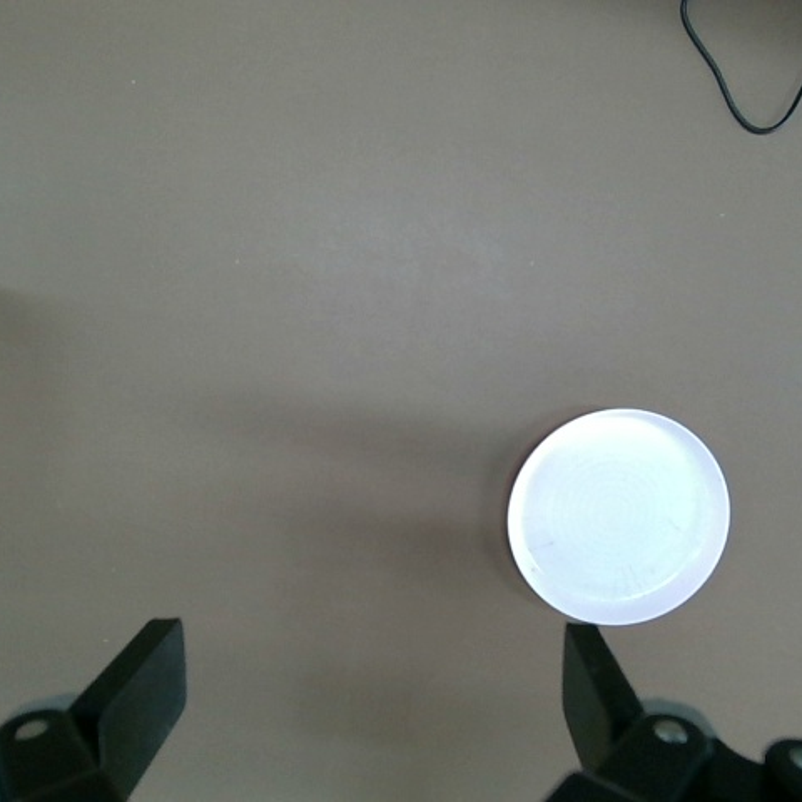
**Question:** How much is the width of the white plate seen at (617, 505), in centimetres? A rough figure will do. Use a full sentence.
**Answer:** The white plate seen at (617, 505) is approximately 19 centimetres in width.

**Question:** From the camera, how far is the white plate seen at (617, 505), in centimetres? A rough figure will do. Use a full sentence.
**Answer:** The distance from the camera to the white plate seen at (617, 505) is 55 centimetres.

